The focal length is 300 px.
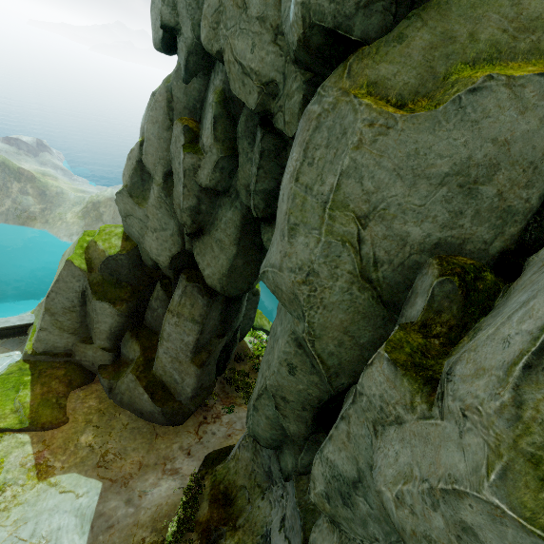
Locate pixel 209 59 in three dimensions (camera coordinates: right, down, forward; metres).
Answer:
(-1.84, -6.26, 8.90)

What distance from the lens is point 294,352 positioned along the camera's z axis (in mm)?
4403

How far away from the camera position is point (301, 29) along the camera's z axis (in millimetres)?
3544

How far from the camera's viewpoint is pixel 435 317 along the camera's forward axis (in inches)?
122

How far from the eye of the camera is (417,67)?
11.2 ft

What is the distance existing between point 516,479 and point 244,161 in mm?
7359

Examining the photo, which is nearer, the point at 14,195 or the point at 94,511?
the point at 94,511

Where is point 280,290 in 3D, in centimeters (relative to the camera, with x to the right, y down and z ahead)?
(11, 25, 420)

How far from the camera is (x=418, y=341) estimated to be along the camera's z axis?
2931 mm

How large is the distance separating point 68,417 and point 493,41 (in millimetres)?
16818

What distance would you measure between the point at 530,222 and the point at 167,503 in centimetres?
1197

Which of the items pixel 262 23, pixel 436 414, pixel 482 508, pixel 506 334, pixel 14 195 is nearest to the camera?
pixel 482 508

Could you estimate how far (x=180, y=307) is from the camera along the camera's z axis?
1248cm

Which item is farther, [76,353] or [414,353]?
[76,353]

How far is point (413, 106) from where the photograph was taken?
3.39m

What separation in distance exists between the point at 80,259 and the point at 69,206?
125ft

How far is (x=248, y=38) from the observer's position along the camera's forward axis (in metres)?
5.57

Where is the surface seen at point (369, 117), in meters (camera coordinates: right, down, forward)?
(1.01, -1.61, 3.18)

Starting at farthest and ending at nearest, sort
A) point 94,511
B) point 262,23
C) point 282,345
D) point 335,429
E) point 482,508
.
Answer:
1. point 94,511
2. point 262,23
3. point 282,345
4. point 335,429
5. point 482,508

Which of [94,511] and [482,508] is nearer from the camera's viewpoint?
[482,508]

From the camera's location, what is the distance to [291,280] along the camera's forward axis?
148 inches

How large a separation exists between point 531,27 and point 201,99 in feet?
27.6

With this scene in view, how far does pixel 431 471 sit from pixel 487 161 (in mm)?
3012
